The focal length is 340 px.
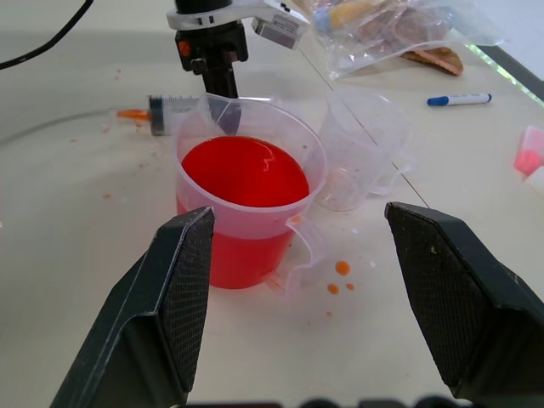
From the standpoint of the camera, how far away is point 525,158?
0.442 meters

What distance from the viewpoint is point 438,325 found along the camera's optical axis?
7.4 cm

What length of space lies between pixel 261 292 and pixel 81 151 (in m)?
0.204

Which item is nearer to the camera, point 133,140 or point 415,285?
point 415,285

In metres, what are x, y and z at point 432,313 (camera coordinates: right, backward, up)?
(0.037, -0.076, -0.025)

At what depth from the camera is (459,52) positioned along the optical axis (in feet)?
2.000

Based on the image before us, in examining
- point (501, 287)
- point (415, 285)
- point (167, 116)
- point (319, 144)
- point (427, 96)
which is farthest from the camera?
point (427, 96)

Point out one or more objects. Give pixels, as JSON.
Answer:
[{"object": "small cup", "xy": [357, 153]}]

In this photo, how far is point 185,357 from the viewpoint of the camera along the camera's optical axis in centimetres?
6.9

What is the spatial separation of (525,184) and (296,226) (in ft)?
1.148

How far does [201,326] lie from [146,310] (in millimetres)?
25

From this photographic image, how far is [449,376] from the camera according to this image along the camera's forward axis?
2.75 inches

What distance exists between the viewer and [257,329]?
0.755ft

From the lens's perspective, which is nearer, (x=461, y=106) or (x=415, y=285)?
(x=415, y=285)

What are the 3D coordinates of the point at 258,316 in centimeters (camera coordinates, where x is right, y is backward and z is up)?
(-0.7, -23.6, -8.0)

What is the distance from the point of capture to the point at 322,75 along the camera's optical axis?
475 mm

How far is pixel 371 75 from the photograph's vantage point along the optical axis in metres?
0.504
